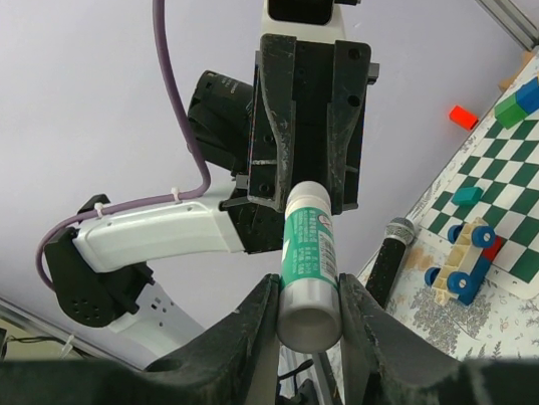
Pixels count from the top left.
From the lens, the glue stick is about 122 millimetres away.
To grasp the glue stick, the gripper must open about 17 millimetres.
